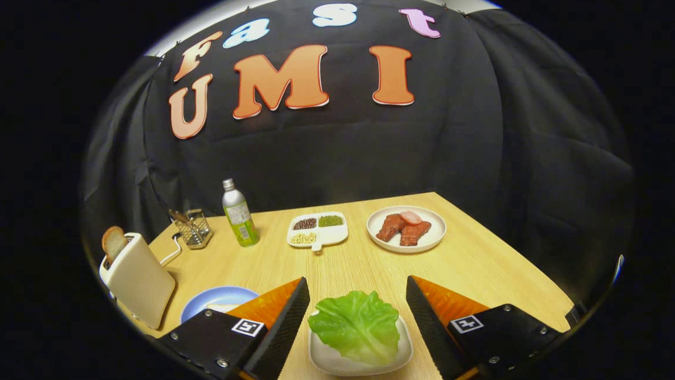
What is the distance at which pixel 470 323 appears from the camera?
0.166 feet

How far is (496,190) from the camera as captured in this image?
2.268 ft

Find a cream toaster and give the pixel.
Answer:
(140, 280)

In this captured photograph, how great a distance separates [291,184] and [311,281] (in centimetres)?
47.5

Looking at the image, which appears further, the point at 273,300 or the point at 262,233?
the point at 262,233

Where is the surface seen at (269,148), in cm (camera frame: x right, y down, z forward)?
(-25.8, -18.0, 67.9)

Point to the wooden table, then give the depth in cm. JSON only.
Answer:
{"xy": [480, 264], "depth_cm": 29.0}

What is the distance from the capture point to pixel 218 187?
0.74 meters

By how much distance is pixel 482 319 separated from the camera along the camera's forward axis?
5.0 cm

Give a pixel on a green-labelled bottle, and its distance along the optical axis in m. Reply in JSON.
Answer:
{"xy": [240, 216], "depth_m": 0.431}

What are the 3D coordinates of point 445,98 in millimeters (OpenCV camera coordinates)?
(407, -426, 585)

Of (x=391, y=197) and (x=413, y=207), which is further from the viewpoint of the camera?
(x=391, y=197)

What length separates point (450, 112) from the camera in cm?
60.6

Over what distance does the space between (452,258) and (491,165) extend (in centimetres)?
63.3

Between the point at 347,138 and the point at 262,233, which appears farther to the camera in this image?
the point at 347,138

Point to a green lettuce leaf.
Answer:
(356, 325)

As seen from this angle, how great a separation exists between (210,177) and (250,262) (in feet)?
1.82

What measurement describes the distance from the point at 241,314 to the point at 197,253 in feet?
1.65

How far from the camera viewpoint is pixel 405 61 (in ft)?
1.76

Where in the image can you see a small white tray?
(329, 363)

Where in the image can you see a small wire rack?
(192, 228)

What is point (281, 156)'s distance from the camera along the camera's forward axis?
69.1cm

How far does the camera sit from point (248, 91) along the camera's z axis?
58.0 centimetres
